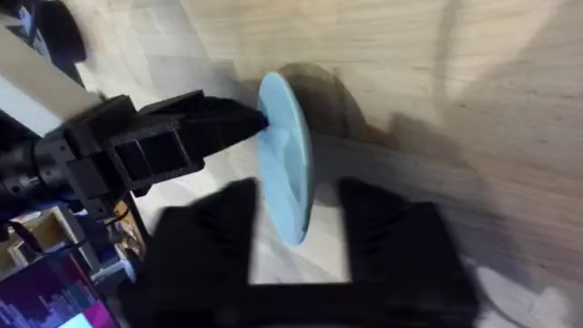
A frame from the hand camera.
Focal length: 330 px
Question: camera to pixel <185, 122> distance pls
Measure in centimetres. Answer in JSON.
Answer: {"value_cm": 21.5}

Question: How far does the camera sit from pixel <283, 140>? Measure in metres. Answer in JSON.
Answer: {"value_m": 0.227}

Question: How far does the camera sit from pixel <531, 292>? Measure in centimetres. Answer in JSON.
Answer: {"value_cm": 16.9}

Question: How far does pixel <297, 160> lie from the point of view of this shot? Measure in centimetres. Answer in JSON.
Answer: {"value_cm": 19.2}

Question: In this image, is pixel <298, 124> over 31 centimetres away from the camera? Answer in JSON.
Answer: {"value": false}

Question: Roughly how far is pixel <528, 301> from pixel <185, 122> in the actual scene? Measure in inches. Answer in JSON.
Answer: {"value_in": 8.6}

